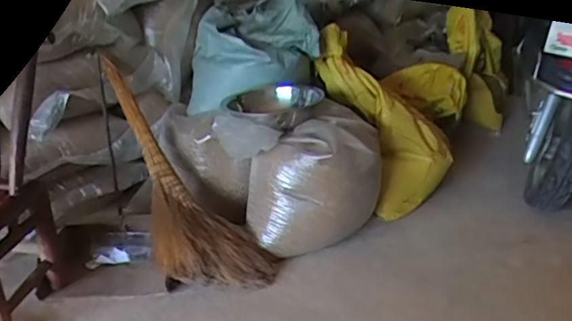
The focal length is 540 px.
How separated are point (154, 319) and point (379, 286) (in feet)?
1.842

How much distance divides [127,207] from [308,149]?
676mm

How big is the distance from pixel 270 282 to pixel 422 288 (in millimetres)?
416

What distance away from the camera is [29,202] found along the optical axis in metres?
1.181

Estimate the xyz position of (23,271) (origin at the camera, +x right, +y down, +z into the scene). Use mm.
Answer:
(-676, 287, 1391)

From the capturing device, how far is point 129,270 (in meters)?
1.395

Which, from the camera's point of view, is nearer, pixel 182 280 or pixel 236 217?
pixel 182 280

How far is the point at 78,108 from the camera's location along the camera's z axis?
4.878 ft

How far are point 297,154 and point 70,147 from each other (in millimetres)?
682

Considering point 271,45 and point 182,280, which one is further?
point 271,45

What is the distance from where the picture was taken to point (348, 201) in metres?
1.458

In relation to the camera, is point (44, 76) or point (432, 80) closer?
point (44, 76)

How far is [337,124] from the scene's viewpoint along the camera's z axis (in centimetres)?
141.8

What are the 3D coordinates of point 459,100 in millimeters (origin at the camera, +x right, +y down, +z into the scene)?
(653, -225, 2030)

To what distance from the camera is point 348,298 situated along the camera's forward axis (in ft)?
4.295

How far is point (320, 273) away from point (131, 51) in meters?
0.847

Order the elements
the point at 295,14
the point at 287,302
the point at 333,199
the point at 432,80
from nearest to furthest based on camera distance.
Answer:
the point at 287,302, the point at 333,199, the point at 295,14, the point at 432,80

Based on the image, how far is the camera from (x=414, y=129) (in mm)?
1649

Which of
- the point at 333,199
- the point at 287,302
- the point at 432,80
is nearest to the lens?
the point at 287,302

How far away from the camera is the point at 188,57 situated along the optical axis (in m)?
1.667

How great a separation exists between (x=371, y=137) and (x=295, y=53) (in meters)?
0.363

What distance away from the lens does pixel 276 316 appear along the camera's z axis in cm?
123.6

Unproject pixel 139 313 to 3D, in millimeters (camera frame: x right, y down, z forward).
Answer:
(-347, 364, 1280)
